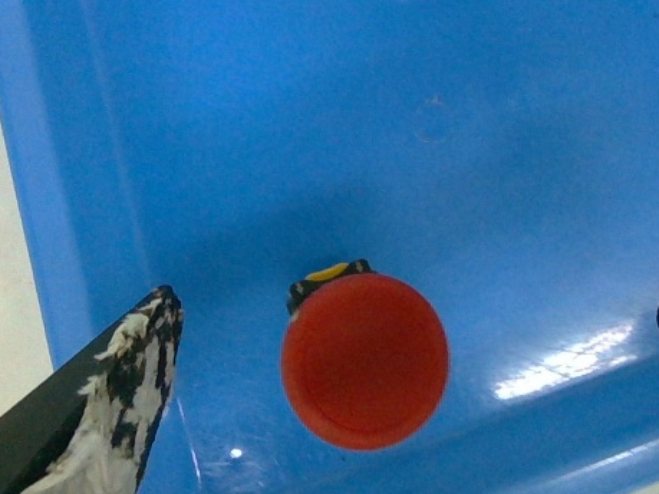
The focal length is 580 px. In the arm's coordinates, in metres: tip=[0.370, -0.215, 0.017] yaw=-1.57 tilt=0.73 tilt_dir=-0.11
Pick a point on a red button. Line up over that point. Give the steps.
Red button: at (365, 358)
Going straight down, the gripper lands at: (401, 303)
Offset right in the picture ≈ -0.008 m
Offset up in the picture ≈ -0.011 m
Picture right, in the arm's axes = (cos(yaw), sin(yaw)) = (cos(-1.57), sin(-1.57)) = (0.001, -1.000)
Picture up, in the arm's axes = (-sin(yaw), cos(yaw)) = (1.000, 0.001)
Move = offset right × picture right + offset up × picture up = -0.008 × (0.001, -1.000) + (-0.011) × (1.000, 0.001) = (-0.011, 0.008) m
New position = tip + move = (0.370, -0.215) + (-0.011, 0.008) = (0.359, -0.207) m
Distance to move = √((-0.011)² + 0.008²) = 0.014 m
Lined up already (within 0.02 m)? 0.014 < 0.02, so yes
